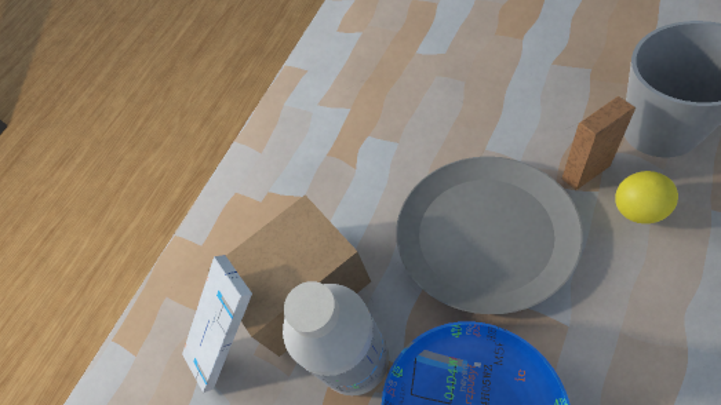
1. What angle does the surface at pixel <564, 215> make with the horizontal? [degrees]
26
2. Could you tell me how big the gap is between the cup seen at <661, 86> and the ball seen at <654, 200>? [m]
0.032
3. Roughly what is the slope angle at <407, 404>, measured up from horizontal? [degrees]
32
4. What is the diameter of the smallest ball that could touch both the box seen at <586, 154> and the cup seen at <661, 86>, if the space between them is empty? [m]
0.015
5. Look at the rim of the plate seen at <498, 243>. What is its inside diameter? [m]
0.142
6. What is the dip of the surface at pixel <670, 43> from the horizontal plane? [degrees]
80
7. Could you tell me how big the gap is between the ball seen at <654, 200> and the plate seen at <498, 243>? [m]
0.027
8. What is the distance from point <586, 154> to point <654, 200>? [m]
0.056
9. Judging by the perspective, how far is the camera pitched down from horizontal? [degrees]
57
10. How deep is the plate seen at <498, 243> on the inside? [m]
0.009
